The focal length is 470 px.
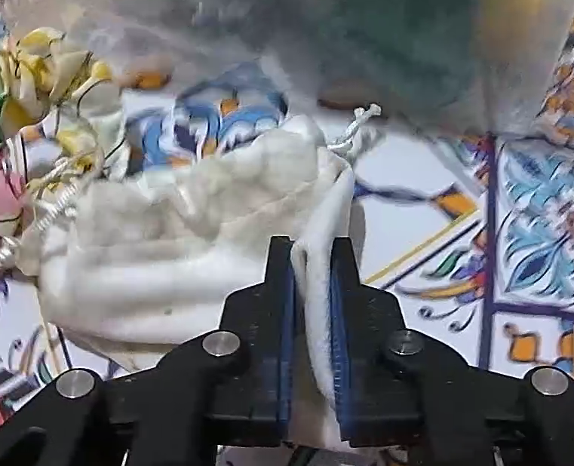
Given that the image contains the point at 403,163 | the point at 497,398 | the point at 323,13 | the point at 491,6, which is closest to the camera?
the point at 497,398

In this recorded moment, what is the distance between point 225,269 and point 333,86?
8.4 cm

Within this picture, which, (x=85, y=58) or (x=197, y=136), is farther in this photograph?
(x=197, y=136)

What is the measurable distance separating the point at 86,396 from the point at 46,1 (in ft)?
0.594

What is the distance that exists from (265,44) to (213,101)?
1.53 inches

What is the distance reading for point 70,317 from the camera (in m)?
0.127

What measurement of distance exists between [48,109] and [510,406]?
160 mm

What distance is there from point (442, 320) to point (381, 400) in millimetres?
64

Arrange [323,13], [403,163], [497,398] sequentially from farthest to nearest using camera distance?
[403,163], [323,13], [497,398]

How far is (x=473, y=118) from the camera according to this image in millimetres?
156

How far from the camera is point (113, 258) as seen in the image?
12.8cm

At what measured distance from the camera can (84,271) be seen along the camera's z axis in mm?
126

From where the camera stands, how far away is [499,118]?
5.97 inches

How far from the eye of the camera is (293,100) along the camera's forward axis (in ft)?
0.593

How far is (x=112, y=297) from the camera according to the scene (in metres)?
0.126

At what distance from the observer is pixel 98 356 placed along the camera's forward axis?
135 mm

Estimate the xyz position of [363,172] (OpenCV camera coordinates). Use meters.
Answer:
(0.026, -0.021, 0.159)

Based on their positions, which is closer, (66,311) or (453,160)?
(66,311)

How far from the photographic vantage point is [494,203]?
0.478 feet

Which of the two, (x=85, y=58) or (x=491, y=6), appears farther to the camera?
(x=85, y=58)

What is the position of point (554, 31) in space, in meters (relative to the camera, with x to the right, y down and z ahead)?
(0.080, -0.057, 0.113)

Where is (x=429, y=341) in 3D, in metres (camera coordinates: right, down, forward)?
(0.025, 0.020, 0.081)
